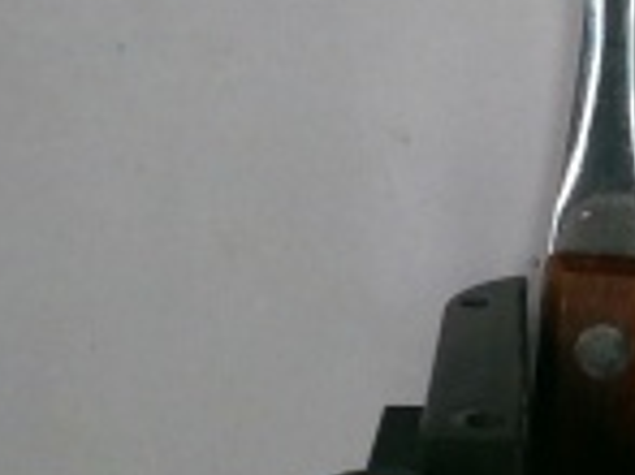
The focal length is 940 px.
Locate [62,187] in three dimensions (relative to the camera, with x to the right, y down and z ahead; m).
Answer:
(-0.029, -0.006, 0.118)

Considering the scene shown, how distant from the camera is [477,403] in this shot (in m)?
0.071

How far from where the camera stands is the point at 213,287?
0.113 meters

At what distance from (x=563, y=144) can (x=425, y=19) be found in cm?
2.3

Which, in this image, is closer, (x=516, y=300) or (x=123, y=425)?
(x=516, y=300)

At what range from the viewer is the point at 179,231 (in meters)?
0.115

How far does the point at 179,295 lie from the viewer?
0.114 meters

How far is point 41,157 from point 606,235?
2.68 inches

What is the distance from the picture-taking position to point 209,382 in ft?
0.366

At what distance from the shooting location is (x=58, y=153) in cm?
11.9

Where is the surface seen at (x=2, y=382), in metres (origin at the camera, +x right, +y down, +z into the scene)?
(-0.035, 0.017, 0.116)

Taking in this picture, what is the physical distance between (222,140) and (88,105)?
0.016 m

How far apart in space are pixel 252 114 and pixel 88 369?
0.115 feet

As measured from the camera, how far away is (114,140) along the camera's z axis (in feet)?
0.385

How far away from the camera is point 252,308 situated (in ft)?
0.367

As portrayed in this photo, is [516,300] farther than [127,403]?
No

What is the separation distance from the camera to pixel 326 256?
0.111 meters

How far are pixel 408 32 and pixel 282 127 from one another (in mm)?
18

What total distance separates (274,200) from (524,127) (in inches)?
1.20

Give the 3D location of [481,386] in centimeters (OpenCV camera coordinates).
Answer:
(1.3, 1.2, 7.3)
